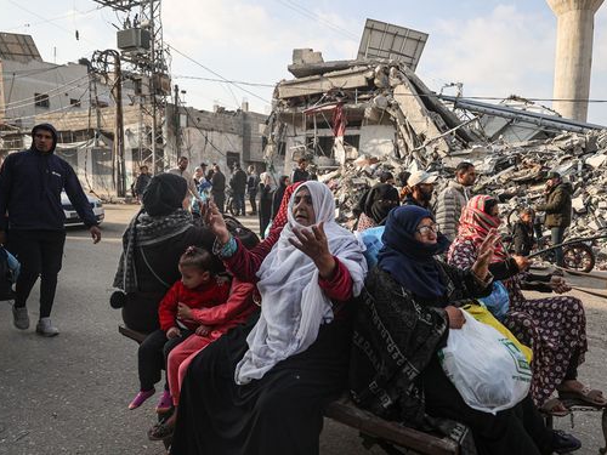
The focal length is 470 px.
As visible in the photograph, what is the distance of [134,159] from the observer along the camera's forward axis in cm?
2743

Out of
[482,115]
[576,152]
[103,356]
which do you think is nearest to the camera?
[103,356]

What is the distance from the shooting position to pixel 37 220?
4.33 m

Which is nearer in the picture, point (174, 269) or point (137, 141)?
point (174, 269)

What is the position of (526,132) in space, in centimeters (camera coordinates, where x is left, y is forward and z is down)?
(-920, 1907, -391)

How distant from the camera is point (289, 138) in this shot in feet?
79.4

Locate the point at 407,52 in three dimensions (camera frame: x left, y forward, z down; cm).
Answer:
(-552, 2475, -928)

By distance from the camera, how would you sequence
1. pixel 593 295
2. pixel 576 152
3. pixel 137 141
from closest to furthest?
pixel 593 295, pixel 576 152, pixel 137 141

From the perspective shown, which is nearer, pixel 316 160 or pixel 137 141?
pixel 316 160

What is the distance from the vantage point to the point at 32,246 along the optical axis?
4.35 meters

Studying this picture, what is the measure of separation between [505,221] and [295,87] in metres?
14.3

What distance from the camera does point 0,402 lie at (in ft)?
10.8

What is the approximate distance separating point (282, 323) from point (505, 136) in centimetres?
1940

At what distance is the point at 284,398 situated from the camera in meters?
2.06

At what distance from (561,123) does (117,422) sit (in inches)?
786

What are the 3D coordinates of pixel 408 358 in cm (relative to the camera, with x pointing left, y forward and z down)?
(-46, 204, 57)

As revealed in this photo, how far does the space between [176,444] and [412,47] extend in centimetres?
2552

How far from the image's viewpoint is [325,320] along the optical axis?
89.1 inches

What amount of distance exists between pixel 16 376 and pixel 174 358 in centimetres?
187

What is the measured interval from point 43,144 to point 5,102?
128ft

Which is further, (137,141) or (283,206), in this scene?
(137,141)

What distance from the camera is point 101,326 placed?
4.90 meters

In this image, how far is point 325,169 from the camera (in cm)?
2143
